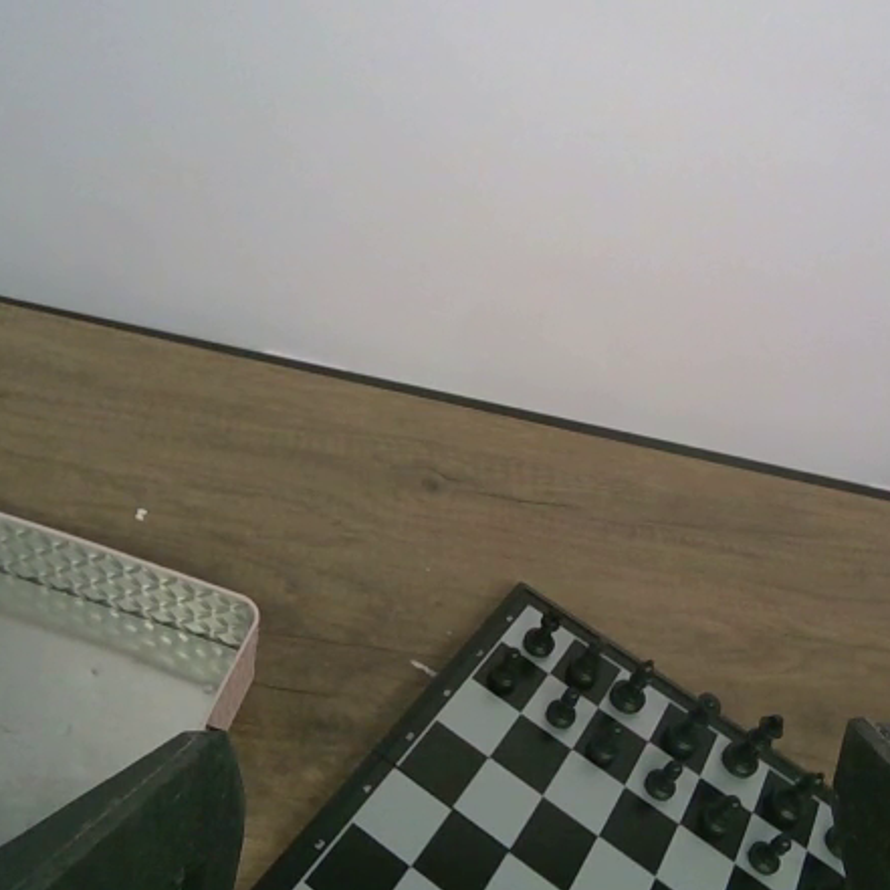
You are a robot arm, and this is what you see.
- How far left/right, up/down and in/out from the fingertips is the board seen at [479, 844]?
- Roughly 2.6 cm to the left, 22.1 cm down and 18.0 cm forward.
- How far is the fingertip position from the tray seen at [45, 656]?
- Close to 35.7 cm.
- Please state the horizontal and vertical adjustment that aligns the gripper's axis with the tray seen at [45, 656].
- To center the tray seen at [45, 656] on the tool axis, the gripper moves 22.9 cm to the left and 15.4 cm down.
